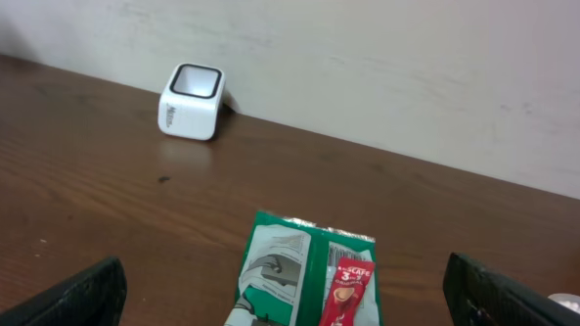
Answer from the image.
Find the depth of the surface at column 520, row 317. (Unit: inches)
approx. 2.7 in

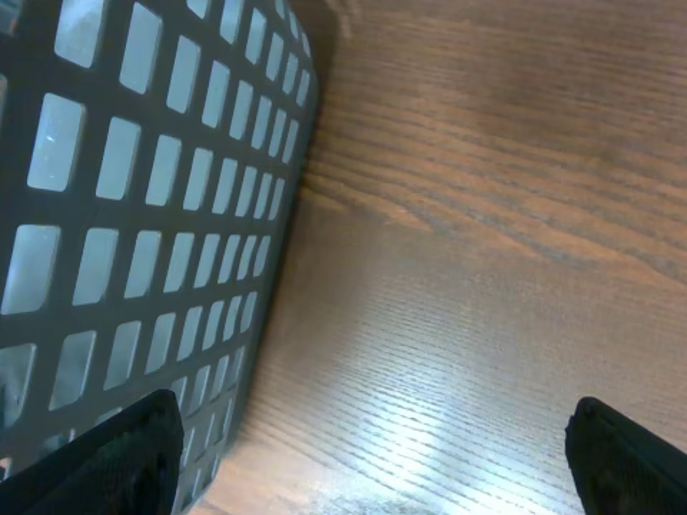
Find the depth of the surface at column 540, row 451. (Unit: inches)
approx. 11.3 in

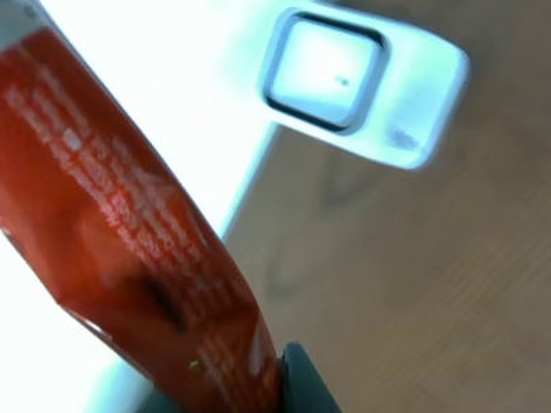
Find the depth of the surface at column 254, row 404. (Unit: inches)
approx. 2.7 in

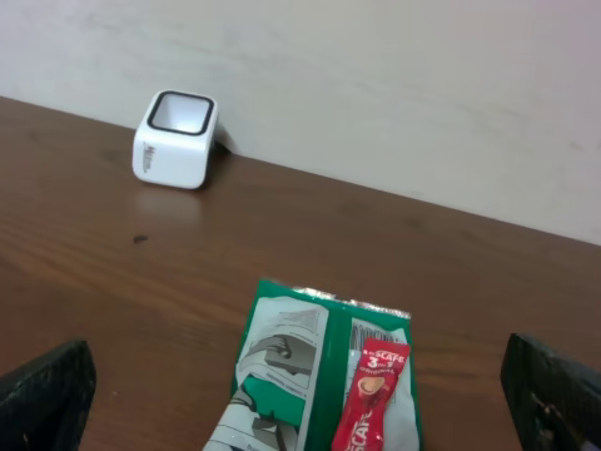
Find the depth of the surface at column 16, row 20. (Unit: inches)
approx. 22.9 in

